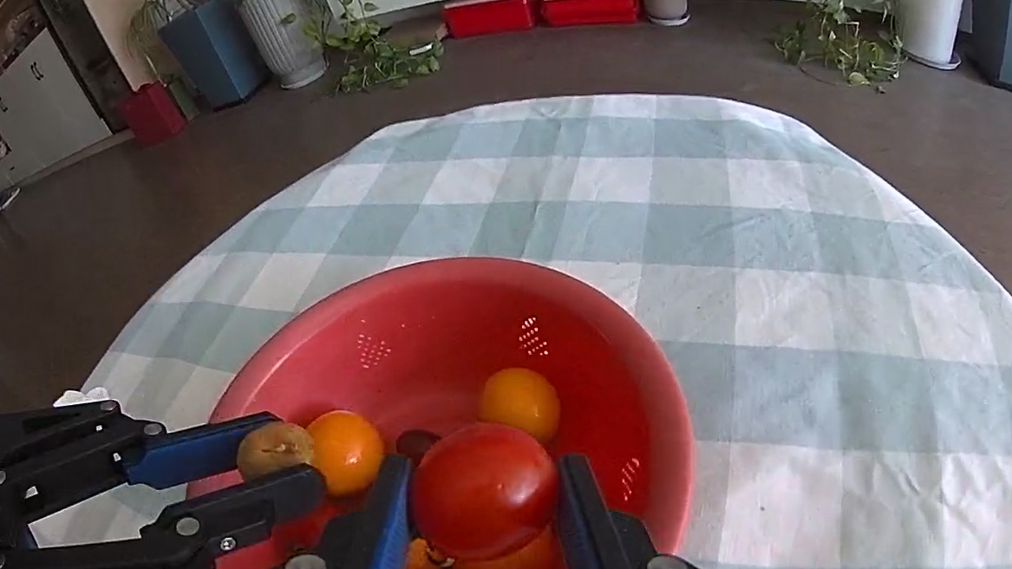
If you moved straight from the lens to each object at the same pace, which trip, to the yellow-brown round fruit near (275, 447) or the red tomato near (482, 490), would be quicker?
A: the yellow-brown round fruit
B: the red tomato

B

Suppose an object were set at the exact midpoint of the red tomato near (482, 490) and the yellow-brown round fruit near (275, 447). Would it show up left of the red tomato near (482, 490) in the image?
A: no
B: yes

B

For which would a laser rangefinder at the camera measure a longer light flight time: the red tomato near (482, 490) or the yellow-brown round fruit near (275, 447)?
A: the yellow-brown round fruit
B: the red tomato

A

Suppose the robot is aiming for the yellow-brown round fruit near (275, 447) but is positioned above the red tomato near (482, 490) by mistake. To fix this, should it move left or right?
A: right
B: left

B

